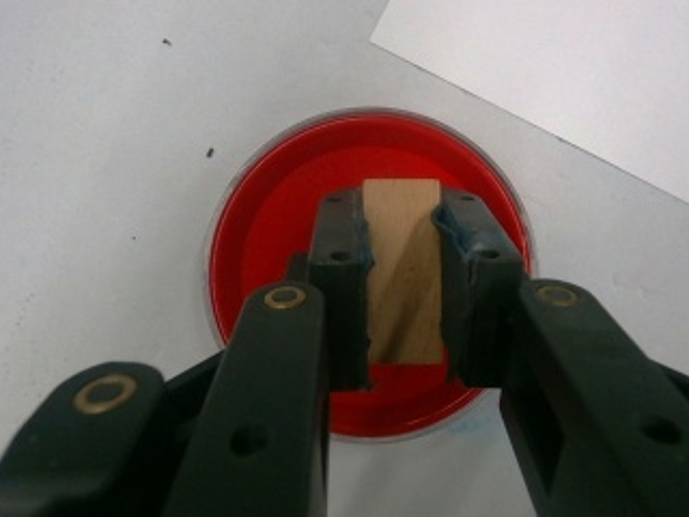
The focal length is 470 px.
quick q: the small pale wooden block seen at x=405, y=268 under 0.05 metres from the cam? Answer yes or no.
no
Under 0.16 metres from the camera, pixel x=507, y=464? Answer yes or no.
yes
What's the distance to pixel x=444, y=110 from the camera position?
approximately 0.122 metres
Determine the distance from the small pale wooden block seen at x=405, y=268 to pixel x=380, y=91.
approximately 0.052 metres
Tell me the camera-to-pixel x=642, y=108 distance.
approximately 0.117 metres
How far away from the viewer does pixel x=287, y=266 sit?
approximately 0.110 metres
